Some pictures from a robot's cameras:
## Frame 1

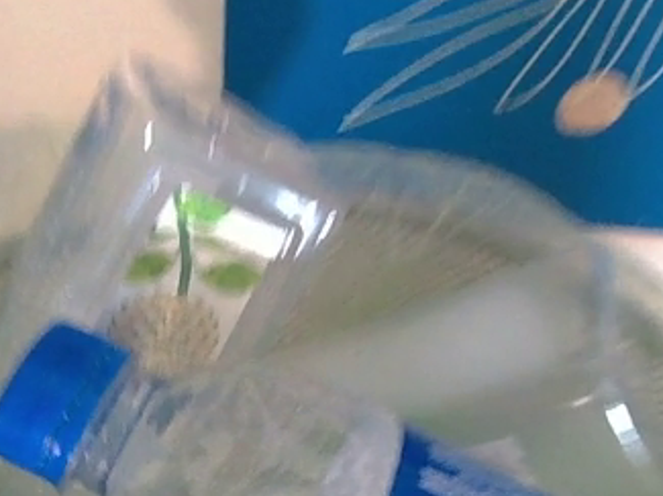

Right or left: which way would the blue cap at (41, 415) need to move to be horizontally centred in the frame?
right
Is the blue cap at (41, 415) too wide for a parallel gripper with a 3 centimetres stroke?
No
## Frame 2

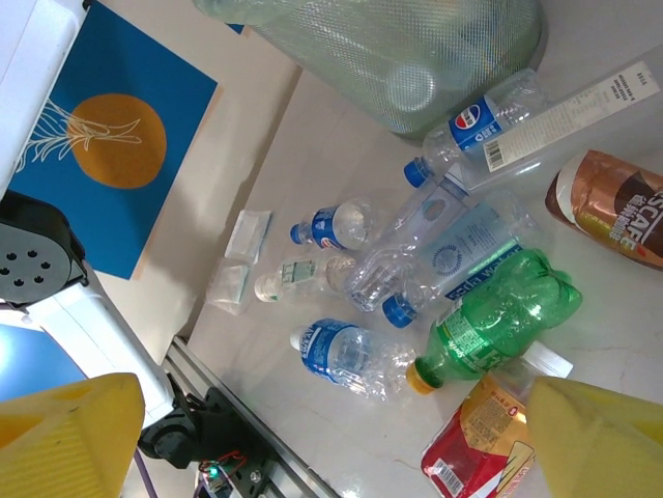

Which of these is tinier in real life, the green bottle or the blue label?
blue label
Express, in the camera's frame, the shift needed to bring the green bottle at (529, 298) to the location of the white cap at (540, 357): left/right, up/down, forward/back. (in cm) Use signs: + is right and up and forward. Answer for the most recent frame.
(0.4, -4.1, -0.8)
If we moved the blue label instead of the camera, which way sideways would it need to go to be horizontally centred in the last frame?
left
